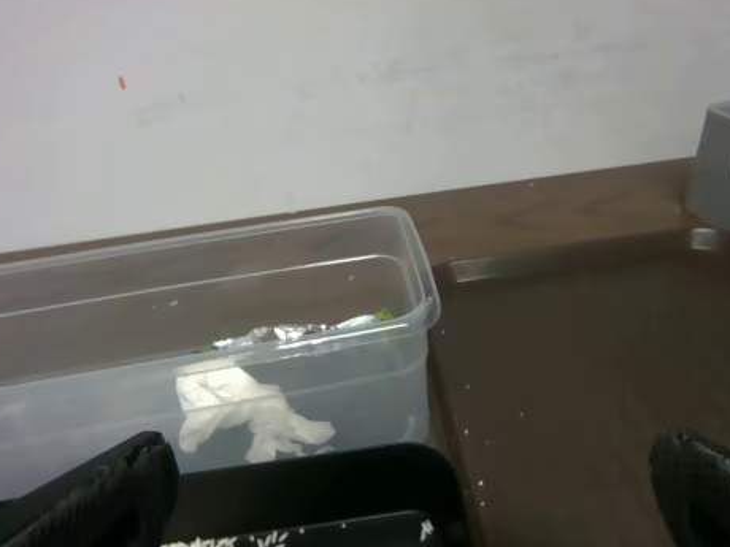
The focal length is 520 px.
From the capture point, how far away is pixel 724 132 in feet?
1.453

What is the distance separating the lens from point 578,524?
24.3cm

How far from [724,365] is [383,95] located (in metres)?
0.412

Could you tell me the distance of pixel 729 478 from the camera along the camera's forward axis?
7.0cm

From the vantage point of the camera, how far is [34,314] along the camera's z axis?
359 mm

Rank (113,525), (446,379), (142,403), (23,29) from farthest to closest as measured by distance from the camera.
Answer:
1. (23,29)
2. (446,379)
3. (142,403)
4. (113,525)

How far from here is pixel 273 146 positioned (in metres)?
0.581

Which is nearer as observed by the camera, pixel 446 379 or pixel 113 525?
pixel 113 525

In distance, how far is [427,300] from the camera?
0.241m

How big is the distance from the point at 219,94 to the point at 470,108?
270mm

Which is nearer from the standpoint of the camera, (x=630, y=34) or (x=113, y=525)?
(x=113, y=525)

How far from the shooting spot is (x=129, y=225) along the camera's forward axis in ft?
2.028

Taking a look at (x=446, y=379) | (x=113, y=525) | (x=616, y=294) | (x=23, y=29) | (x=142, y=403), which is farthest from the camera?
(x=23, y=29)

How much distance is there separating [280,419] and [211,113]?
40.7 cm

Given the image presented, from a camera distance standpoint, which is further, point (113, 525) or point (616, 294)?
point (616, 294)

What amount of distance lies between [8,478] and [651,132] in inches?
26.47

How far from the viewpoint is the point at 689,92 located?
1.883ft

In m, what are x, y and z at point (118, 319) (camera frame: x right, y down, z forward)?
(-0.167, 0.031, 0.366)

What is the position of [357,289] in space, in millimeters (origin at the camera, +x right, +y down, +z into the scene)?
(-4, 11, 366)

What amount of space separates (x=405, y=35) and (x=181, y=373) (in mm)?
435

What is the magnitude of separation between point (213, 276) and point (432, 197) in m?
0.324

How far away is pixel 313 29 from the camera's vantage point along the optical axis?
0.526 m

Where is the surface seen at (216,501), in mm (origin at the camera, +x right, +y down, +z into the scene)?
(-73, 113, 260)
